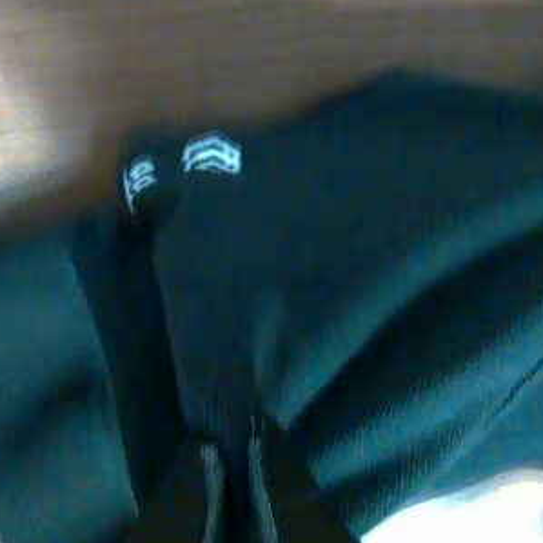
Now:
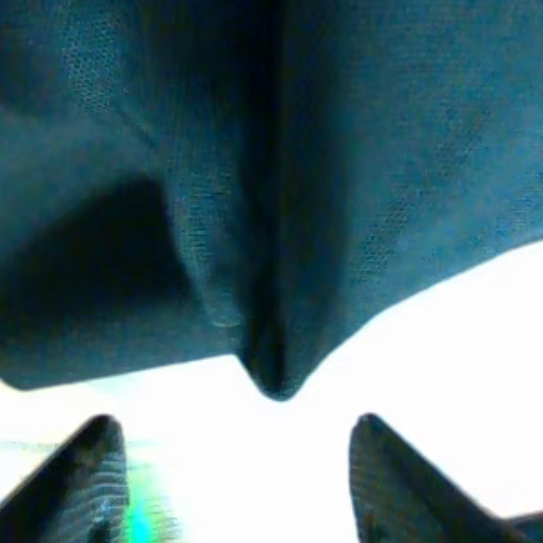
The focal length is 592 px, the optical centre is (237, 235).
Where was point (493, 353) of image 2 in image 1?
out of view
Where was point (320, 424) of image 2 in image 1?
out of view
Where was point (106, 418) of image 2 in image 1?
on the gripper
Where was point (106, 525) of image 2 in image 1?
on the gripper
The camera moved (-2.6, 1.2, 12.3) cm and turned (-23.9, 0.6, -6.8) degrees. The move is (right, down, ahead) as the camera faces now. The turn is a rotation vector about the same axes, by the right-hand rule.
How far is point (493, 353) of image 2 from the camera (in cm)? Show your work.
Same point in image 1: out of view, so can't triangulate
Estimated depth ≈ 20.9 cm
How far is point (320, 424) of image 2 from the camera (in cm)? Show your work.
Same point in image 1: out of view, so can't triangulate
Estimated depth ≈ 22.1 cm
